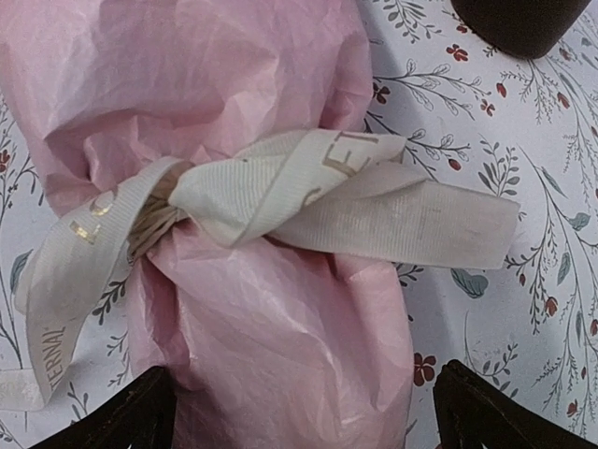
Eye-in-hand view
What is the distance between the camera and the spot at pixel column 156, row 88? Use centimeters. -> around 6.7 cm
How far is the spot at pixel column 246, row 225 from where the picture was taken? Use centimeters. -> around 6.8 cm
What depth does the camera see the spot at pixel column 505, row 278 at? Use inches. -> around 5.7 in
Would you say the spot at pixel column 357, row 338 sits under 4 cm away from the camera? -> no
